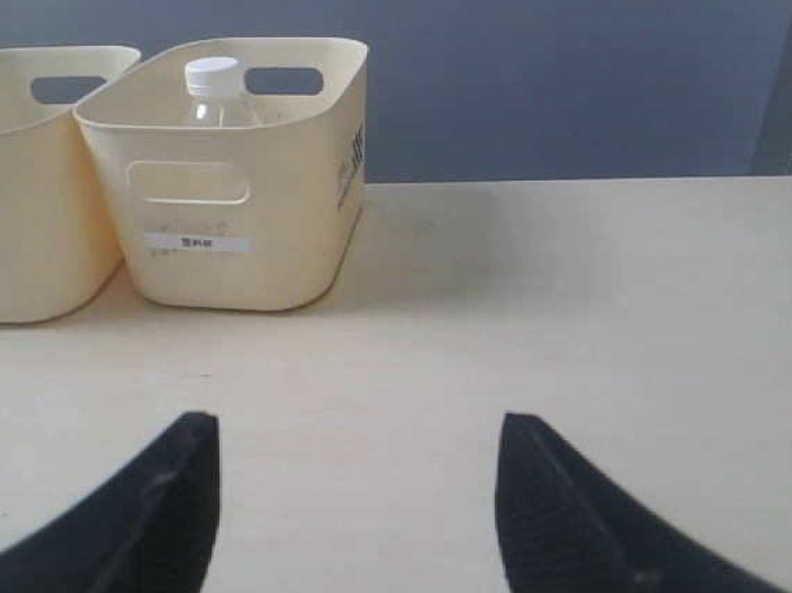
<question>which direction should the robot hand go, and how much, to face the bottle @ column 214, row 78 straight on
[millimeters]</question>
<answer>Shift it 99 mm left and 35 mm up.</answer>
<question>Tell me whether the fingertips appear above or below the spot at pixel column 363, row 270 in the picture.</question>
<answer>The fingertips appear below the spot at pixel column 363, row 270 in the picture.</answer>
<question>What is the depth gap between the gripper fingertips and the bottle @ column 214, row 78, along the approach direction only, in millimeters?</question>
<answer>Estimated 393 mm.</answer>
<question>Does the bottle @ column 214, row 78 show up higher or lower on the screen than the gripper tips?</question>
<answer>The bottle @ column 214, row 78 is higher in the photo.</answer>
